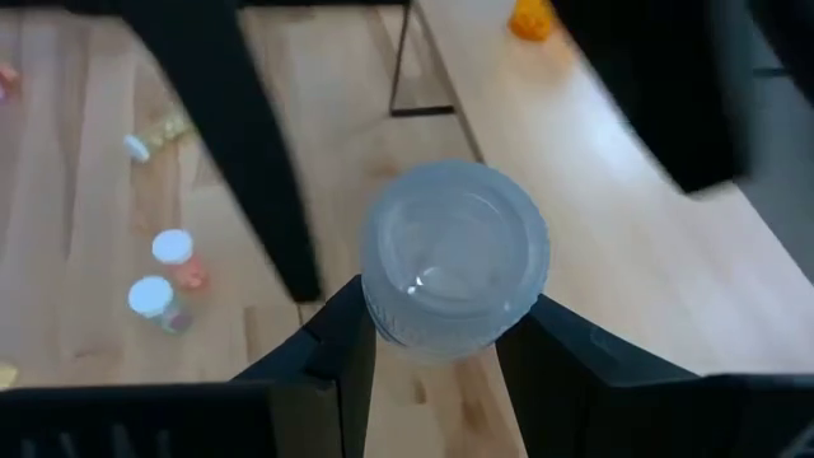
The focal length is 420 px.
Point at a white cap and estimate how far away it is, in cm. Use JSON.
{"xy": [150, 290], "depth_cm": 27.9}
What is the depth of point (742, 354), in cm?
23.4
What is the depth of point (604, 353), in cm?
6.5
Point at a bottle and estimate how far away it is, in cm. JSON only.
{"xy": [173, 247], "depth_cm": 29.7}
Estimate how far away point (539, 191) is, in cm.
27.1
